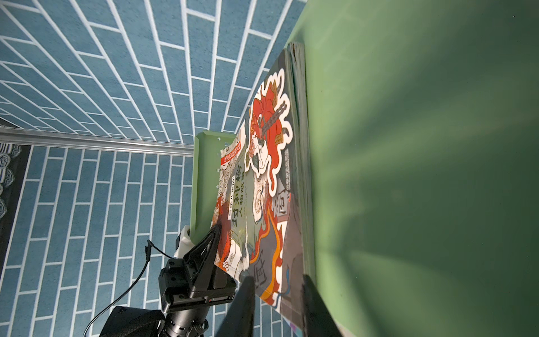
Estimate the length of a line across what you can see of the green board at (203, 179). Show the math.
Real size ≈ 17.4 cm
Edge pixels: (190, 227), (216, 132)
Apparent size = √((216 − 190)² + (227 − 132)²) = 98 px
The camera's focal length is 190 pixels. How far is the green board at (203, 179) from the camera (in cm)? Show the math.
Depth = focal length × real size / apparent size = 190 × 17.4 / 98 = 33.7 cm
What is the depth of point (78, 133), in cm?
57.1
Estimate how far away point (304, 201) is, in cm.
12.2
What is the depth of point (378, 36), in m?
0.082
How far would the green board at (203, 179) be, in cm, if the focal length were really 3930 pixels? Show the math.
Depth = focal length × real size / apparent size = 3930 × 17.4 / 98 = 697.8 cm
